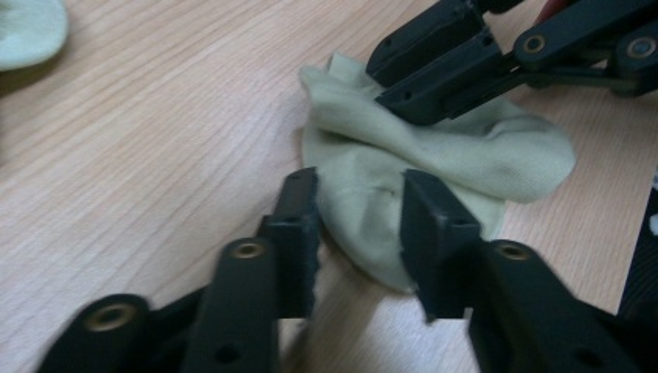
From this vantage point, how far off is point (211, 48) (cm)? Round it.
14 centimetres
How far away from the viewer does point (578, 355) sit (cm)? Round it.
5 centimetres
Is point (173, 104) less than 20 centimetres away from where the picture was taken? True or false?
true
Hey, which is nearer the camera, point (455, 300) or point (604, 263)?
point (455, 300)
